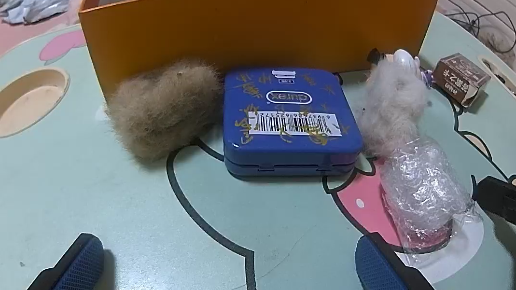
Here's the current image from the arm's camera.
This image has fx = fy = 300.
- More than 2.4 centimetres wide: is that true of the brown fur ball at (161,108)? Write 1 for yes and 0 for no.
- 1
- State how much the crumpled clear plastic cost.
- Can't tell from the photo.
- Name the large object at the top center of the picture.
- An orange box
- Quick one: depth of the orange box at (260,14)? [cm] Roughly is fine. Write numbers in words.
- Fourteen centimetres
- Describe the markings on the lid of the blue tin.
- Gold handwriting-like marks and a barcode sticker
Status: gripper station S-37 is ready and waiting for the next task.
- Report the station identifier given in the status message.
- The station identifier is S-37.
